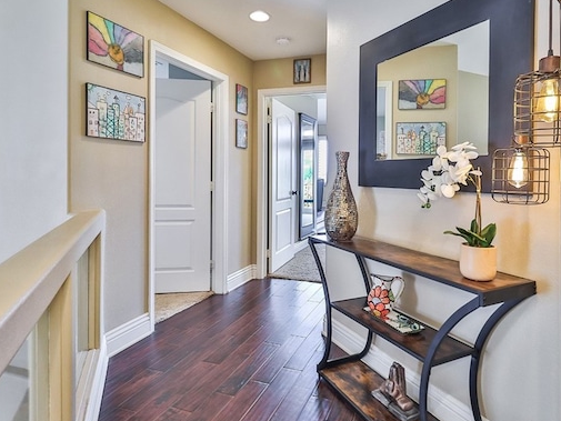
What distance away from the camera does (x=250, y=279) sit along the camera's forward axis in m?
4.23

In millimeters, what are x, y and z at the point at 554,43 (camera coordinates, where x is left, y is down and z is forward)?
(-949, -576, 1176)

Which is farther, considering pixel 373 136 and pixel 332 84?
pixel 332 84

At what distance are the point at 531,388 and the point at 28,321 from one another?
157 centimetres

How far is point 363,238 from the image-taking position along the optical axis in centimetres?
222

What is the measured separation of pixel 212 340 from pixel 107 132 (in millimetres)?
1584

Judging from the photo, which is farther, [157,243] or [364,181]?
[157,243]

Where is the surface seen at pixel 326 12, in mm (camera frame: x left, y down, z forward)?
(-362, -1552, 2808)

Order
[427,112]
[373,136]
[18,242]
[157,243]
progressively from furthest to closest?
[157,243], [18,242], [373,136], [427,112]

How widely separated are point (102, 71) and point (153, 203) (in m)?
0.97

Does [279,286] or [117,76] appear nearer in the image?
[117,76]

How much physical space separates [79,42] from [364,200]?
1.95 m

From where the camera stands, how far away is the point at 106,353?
2394 millimetres

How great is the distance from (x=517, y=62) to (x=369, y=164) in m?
0.97

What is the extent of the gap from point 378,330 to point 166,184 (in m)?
2.65

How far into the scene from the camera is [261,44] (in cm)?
361

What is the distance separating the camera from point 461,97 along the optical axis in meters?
1.54

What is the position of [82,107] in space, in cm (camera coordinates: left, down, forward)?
(118, -62, 228)

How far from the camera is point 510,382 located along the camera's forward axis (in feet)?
4.47

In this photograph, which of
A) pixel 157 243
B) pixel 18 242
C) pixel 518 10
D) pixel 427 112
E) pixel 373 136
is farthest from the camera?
pixel 157 243

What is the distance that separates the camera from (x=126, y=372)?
2296mm

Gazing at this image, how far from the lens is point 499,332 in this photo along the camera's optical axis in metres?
1.40

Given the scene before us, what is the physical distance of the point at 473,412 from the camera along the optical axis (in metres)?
1.46
